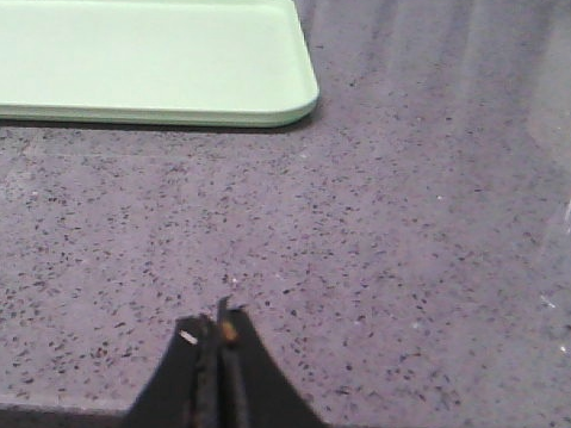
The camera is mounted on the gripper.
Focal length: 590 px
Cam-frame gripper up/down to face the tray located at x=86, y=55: Up.
